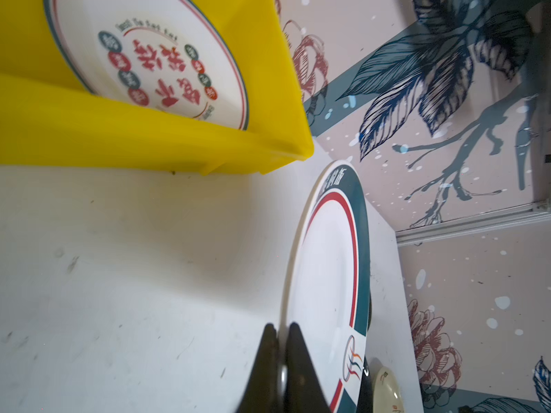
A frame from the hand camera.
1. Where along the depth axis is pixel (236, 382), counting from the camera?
23.6 centimeters
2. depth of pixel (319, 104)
48.0 centimeters
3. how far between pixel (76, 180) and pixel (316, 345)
20.7 centimeters
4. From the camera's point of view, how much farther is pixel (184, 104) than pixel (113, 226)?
7.0 centimeters
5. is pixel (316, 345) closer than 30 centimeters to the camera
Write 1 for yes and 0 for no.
1
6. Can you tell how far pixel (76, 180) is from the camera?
17.8 centimeters
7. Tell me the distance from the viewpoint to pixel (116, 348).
17.3 centimeters
